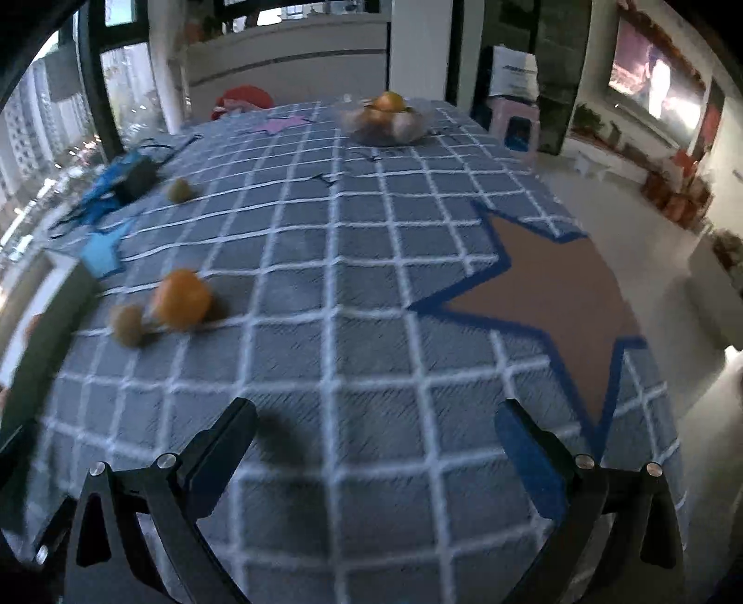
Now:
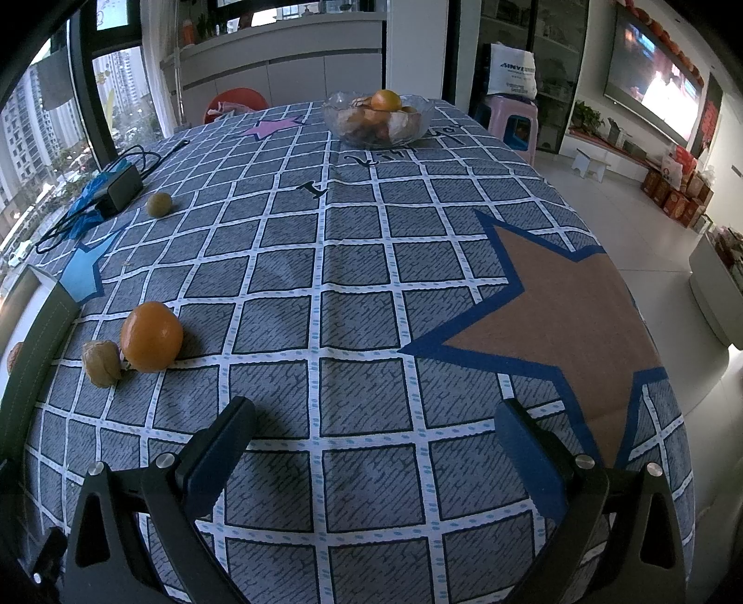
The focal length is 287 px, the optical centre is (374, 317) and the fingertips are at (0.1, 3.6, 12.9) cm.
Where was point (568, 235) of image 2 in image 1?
[554, 222]
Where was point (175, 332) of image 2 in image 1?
[204, 294]
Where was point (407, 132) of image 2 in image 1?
[410, 131]
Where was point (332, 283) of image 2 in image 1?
[343, 256]
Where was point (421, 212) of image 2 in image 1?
[422, 201]
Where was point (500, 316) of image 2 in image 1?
[491, 285]
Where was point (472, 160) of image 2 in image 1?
[469, 157]
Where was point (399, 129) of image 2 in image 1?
[402, 128]
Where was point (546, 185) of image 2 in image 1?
[537, 180]
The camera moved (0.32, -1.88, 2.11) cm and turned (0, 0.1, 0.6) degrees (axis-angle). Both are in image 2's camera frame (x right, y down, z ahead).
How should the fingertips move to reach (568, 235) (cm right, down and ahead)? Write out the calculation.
Match in image 1: (554, 222)
Lens distortion: large, but it has little effect on this depth
With the camera's turn undone = (554, 222) rotated by (0, -0.1, -0.6) degrees = (552, 220)
Disparity in x = 552 - 568 = -16 px
Pixels from centre = 552 - 374 = 178 px
Depth = (focal length * move right - pixels from centre * move ahead) / disparity = (287 * 0.32 - 178 * 2.11) / (-16) = (91.84 - 375.58) / (-16) = -283.74 / (-16) = 17.7 cm
Right of the camera: about 14.8 cm
Down from the camera: about -6.3 cm
Offset = (right, down, depth) - fingertips = (14.8, -6.3, 17.7) - (0.1, 3.6, 12.9) = (14.7, -9.9, 4.8) cm
Between the fingers? no
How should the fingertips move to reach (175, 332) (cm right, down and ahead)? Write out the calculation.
Match in image 1: (204, 294)
Lens distortion: too large to triangulate
Depth: about 11.3 cm
Right of the camera: about -9.5 cm
Down from the camera: about 0.7 cm
Offset = (right, down, depth) - fingertips = (-9.5, 0.7, 11.3) - (0.1, 3.6, 12.9) = (-9.6, -2.9, -1.6) cm
Between the fingers? no
